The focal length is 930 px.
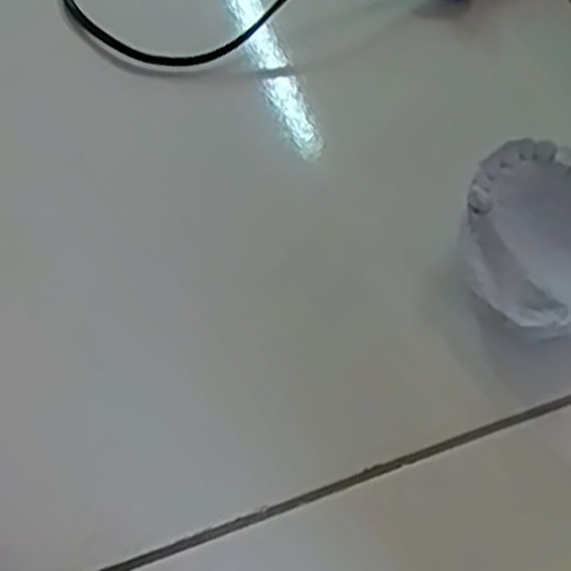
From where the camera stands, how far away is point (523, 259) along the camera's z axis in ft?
1.017

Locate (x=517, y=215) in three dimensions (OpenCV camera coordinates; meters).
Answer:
(0.080, -0.024, 0.319)

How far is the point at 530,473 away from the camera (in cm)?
29.7

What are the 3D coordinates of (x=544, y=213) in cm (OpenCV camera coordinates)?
(9.0, -2.5, 31.9)

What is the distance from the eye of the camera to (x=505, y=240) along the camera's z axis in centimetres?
31.3

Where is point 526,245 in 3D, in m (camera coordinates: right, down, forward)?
(0.082, -0.014, 0.314)

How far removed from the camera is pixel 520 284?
307 mm

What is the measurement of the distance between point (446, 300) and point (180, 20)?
0.398m

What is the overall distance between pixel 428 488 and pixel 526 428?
0.122 ft

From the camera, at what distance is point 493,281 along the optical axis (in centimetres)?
31.2

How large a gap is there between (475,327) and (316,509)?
8.4 cm

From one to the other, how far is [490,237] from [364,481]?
0.298ft

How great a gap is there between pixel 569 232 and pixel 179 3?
40.4 centimetres

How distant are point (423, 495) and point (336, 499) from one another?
27 millimetres

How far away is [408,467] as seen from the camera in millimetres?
303

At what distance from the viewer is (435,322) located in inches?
13.19

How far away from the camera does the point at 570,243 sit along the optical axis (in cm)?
31.7

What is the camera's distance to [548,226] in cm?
31.9
